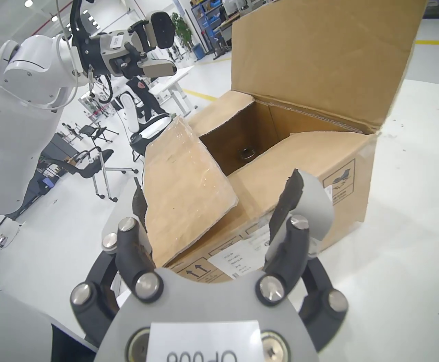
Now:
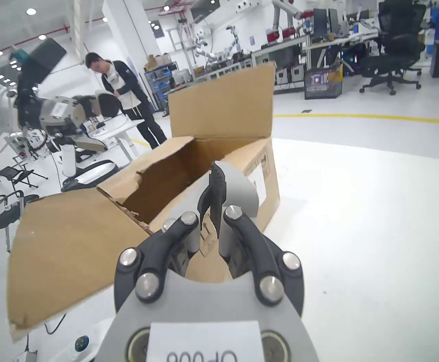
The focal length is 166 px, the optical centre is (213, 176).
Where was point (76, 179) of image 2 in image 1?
[140, 134]
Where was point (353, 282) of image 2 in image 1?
out of view
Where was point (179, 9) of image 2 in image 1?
out of view
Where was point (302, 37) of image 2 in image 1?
out of view
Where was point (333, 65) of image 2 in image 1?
out of view
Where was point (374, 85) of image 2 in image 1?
out of view
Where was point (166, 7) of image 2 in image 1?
out of view
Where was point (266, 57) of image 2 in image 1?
out of view
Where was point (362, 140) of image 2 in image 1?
out of view
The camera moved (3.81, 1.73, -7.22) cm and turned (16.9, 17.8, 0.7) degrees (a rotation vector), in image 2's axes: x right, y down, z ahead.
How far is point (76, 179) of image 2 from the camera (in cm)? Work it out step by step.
Same point in image 1: (140, 134)
Lens distortion: small
Corrected for the turn = (140, 134) rotated by (-16.9, -17.8, -0.7) degrees = (70, 182)
Parallax in x = 70 - 76 = -6 px, too small to triangulate
Estimated depth ≈ 195.5 cm
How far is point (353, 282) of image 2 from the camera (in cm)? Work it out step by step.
Same point in image 1: out of view, so can't triangulate
Estimated depth ≈ 21.3 cm
